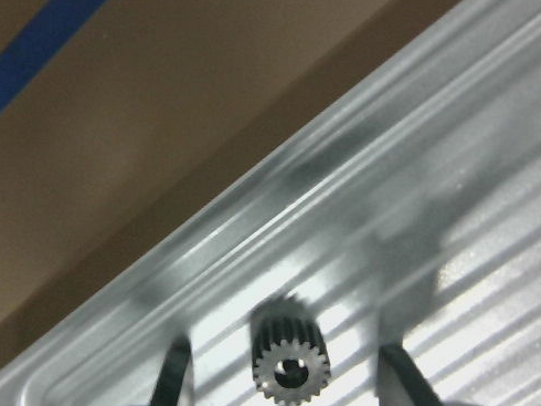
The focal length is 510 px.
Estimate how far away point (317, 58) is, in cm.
13.5
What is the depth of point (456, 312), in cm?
14.8
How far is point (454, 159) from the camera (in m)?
0.138
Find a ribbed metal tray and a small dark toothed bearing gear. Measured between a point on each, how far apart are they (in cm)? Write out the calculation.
Ribbed metal tray: pixel (428, 211), depth ~ 14.1 cm
Small dark toothed bearing gear: pixel (289, 352), depth ~ 13.9 cm
Difference in the image plane ~ 5.4 cm
Depth difference = 14.1 - 13.9 = 0.2 cm
Straight-line distance = sqrt(difference in the image plane**2 + depth difference**2) = sqrt(5.4**2 + 0.2**2) = 5.4 cm
